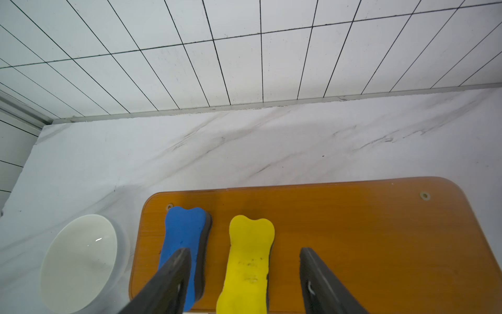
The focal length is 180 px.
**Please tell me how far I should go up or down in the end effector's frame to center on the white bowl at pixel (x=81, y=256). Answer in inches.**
The up/down offset of the white bowl at pixel (x=81, y=256) from the tool axis, in the gripper's frame, is 7.7 in down.

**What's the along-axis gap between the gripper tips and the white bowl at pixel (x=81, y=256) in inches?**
5.4 in from the fingertips.

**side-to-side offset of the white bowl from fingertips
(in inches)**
11.4 in left to line up with the white bowl.

